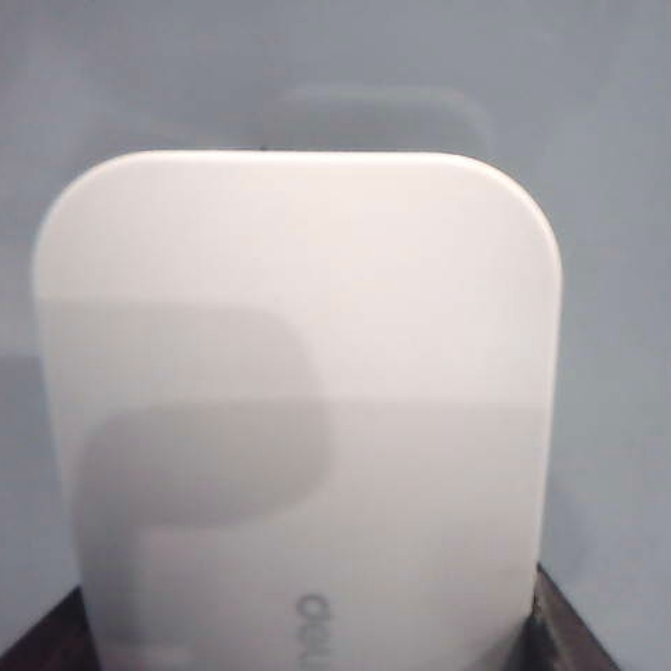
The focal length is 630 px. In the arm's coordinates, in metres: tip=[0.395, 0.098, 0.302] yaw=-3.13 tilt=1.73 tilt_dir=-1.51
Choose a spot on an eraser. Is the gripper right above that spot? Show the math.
Eraser: pixel (299, 406)
Going straight down, the gripper lands at: (323, 580)
Offset right in the image ≈ -0.011 m
Offset up in the image ≈ -0.002 m
Image right, in the arm's axes = (cos(yaw), sin(yaw)) = (cos(-3.13), sin(-3.13)) = (-1.000, -0.012)
Image up, in the arm's axes = (-sin(yaw), cos(yaw)) = (0.012, -1.000)
Move = offset right × image right + offset up × image up = -0.011 × (-1.000, -0.012) + (-0.002) × (0.012, -1.000) = (0.011, 0.002) m
Goal = tip + move = (0.395, 0.098) + (0.011, 0.002) = (0.406, 0.100) m
Distance to move = √(0.011² + 0.002²) = 0.011 m
Lined up (within 0.02 m)? 0.011 < 0.02, so yes
